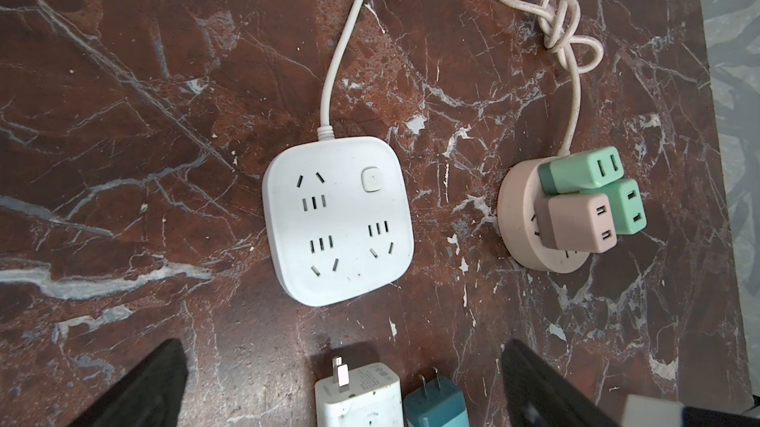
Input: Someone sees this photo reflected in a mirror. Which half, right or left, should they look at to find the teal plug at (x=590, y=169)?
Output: left
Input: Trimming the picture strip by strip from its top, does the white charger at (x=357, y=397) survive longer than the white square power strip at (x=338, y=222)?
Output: yes
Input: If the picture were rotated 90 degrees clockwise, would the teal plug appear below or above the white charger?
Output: below
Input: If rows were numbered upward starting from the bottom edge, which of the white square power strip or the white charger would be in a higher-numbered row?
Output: the white square power strip
